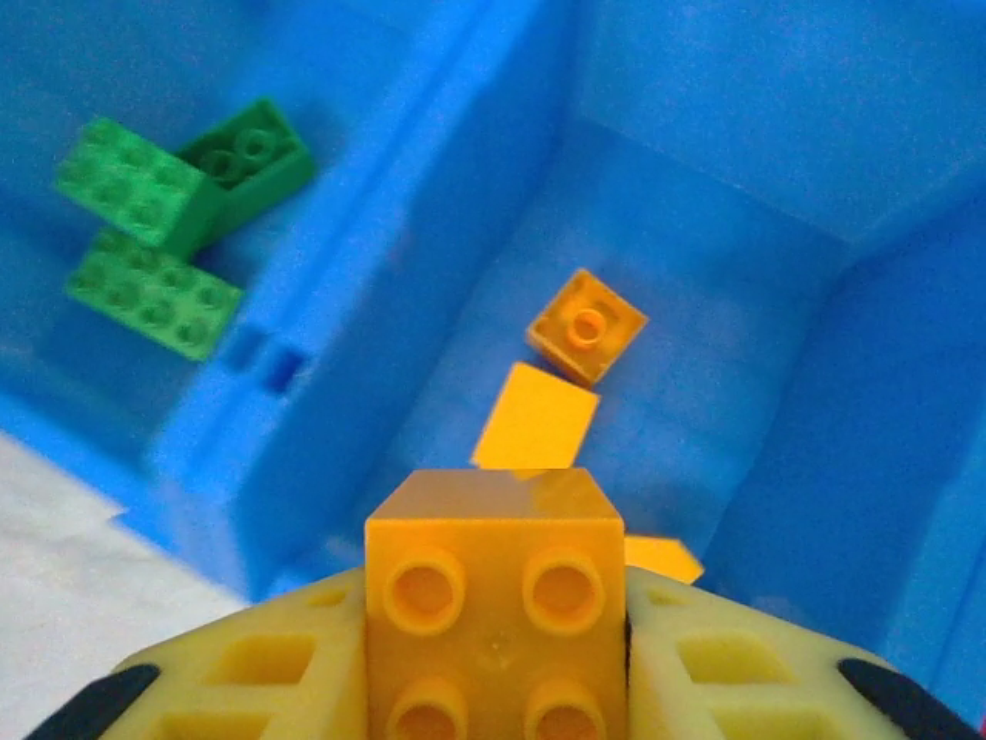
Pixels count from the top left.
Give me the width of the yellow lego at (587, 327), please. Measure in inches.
1.3 in
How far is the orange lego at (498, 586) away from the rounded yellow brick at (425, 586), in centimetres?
0.9 cm
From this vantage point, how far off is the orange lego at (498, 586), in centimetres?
7.1 cm
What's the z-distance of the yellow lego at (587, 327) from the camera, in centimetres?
22.6 cm
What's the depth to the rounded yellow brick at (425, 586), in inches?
2.8 in
